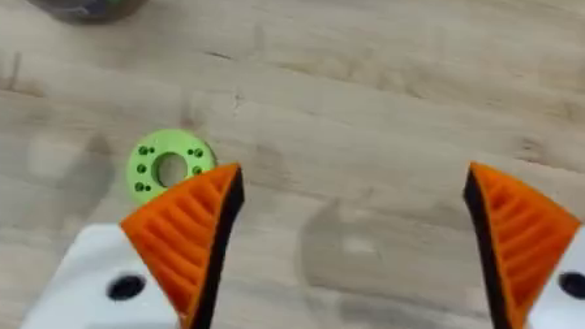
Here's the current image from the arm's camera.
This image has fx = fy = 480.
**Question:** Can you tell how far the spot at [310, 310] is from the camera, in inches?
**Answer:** around 21.4 inches

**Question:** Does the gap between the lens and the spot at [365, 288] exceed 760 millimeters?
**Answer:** no

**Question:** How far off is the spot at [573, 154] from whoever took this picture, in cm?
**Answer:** around 55.9 centimeters

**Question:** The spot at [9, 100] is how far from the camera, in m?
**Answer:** around 0.592 meters

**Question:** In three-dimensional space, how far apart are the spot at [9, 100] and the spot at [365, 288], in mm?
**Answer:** around 469 millimeters

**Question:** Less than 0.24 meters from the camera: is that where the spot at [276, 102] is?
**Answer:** no

